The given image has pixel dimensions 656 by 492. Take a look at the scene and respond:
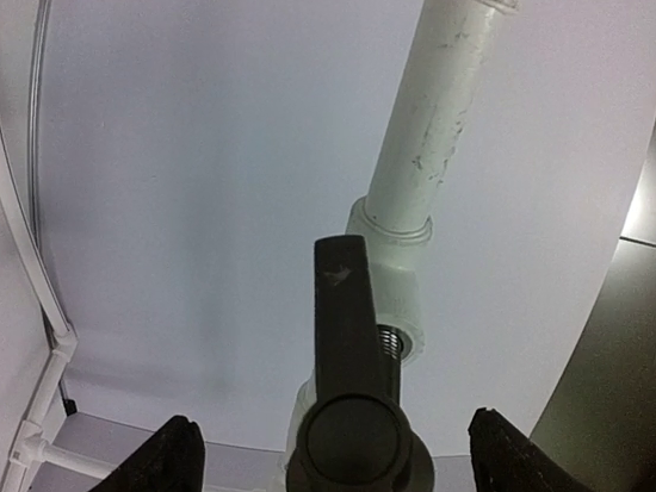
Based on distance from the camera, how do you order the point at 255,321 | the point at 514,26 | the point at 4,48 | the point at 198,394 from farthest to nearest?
the point at 198,394 → the point at 255,321 → the point at 514,26 → the point at 4,48

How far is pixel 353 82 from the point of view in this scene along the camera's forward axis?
472 millimetres

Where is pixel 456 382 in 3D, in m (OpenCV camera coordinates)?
(0.224, 0.242, 0.673)

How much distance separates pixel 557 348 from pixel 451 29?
733mm

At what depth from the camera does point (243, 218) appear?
20.91 inches

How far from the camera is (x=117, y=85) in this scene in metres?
0.448

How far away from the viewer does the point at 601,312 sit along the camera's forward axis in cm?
67.8

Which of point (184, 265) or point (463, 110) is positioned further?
point (184, 265)

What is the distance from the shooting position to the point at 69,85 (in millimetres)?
439

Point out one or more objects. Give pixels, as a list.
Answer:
- black water faucet (348,428)

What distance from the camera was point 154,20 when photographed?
422mm

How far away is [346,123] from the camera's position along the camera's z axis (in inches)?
19.36

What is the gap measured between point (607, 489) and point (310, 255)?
1337mm

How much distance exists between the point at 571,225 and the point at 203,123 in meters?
0.563

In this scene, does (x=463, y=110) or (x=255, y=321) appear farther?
(x=255, y=321)

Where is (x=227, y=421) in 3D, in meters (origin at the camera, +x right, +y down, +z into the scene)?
(-0.179, 0.312, 0.673)

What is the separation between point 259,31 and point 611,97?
1.704 ft

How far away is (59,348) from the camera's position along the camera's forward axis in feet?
1.774
